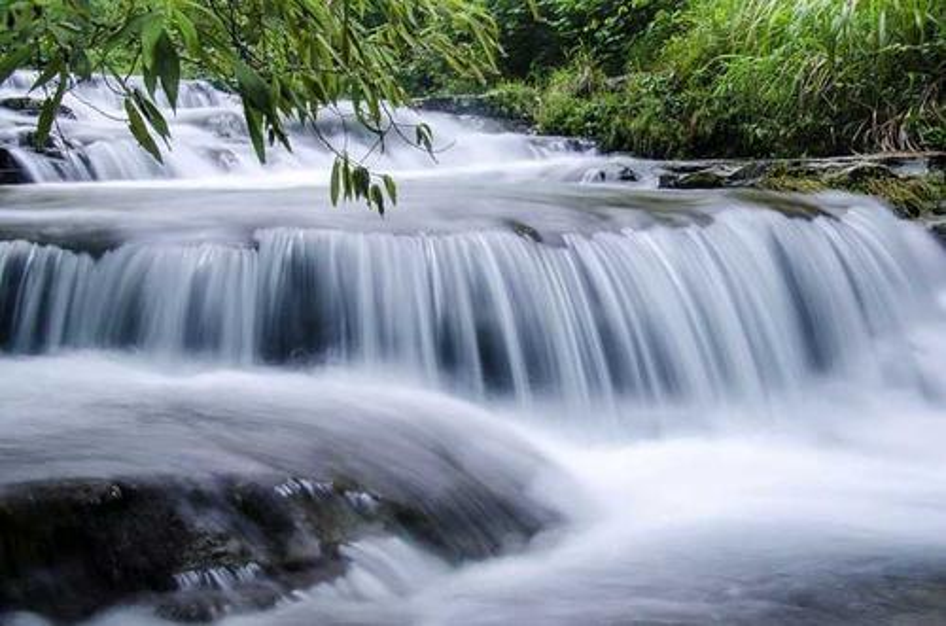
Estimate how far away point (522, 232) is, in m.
5.207
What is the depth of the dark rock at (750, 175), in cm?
732.8
